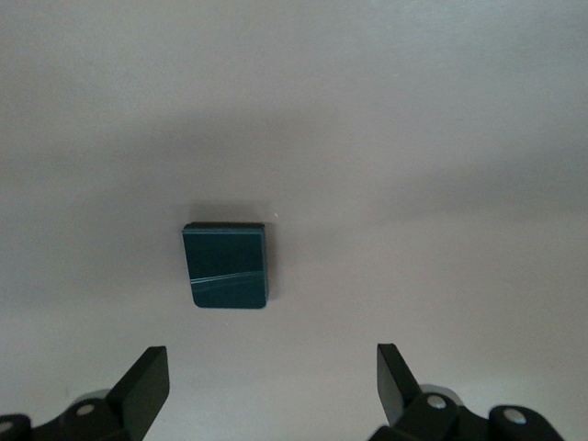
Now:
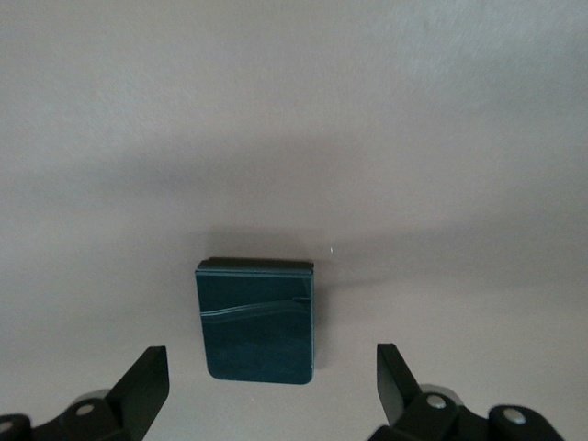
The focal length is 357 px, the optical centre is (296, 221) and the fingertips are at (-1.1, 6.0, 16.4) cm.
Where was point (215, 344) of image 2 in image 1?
[198, 282]
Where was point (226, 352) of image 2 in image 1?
[206, 287]
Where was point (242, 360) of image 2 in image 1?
[217, 292]
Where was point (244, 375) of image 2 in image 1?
[221, 304]
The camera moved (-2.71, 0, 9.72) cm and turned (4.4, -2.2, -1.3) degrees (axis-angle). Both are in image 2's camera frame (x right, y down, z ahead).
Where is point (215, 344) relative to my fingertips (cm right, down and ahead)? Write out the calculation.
In image 1: (198, 282)
Lens distortion: small
Corrected for the turn = (198, 282) rotated by (-4.4, 2.2, 1.3) degrees = (209, 308)
Parallax in y = 308 − 344 = -36 px
Pixels from centre = 308 − 221 = 87 px
Depth = (focal length × move down − pixels from centre × move ahead) ÷ parallax = (357 × 0 − 87 × 9.72) ÷ (-36) = (0 − 845.64) ÷ (-36) = -845.64 ÷ (-36) = 23.5 cm
Right of the camera = (x − centre x) × depth ÷ focal length = (215 − 296) × 23.5 ÷ 357 = -5.3 cm
Down from the camera = (y − centre y) × depth ÷ focal length = (344 − 221) × 23.5 ÷ 357 = 8.1 cm
From the fingertips = (right, down, depth) − fingertips = (-5.3, 8.1, 23.5) − (-1.1, 6.0, 16.4) = (-4.2, 2.1, 7.1) cm
Would the fingertips close on that exact spot? no
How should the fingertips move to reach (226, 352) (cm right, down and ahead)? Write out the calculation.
In image 1: (206, 287)
Lens distortion: small
Corrected for the turn = (206, 287) rotated by (-4.4, 2.2, 1.3) degrees = (217, 313)
Parallax in y = 313 − 352 = -39 px
Pixels from centre = 313 − 221 = 92 px
Depth = (focal length × move down − pixels from centre × move ahead) ÷ parallax = (357 × 0 − 92 × 9.72) ÷ (-39) = (0 − 894.24) ÷ (-39) = -894.24 ÷ (-39) = 22.9 cm
Right of the camera = (x − centre x) × depth ÷ focal length = (226 − 296) × 22.9 ÷ 357 = -4.5 cm
Down from the camera = (y − centre y) × depth ÷ focal length = (352 − 221) × 22.9 ÷ 357 = 8.4 cm
From the fingertips = (right, down, depth) − fingertips = (-4.5, 8.4, 22.9) − (-1.1, 6.0, 16.4) = (-3.4, 2.4, 6.5) cm
Would the fingertips close on that exact spot? no
